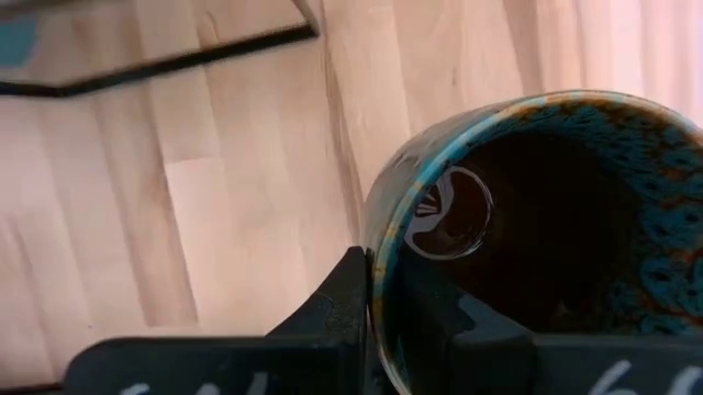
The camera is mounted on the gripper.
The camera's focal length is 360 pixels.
<question>camera to the spot at pixel (632, 379) distance pls
(Unit: mm)</question>
<answer>35 mm</answer>
<question>Give me the depth of the spot at pixel (377, 281). (Unit: mm)</question>
<answer>85 mm</answer>
<question>Quick one: depth of the spot at pixel (473, 66), in mm?</question>
<answer>246 mm</answer>
<question>Camera-to-spot at pixel (365, 257) range, in mm?</question>
<answer>97 mm</answer>
<question>How distant is the spot at pixel (377, 281) from the spot at pixel (488, 100), in mm?</question>
<answer>207 mm</answer>
<question>What's the camera depth reading for the spot at pixel (23, 318), in mm?</question>
<answer>293 mm</answer>
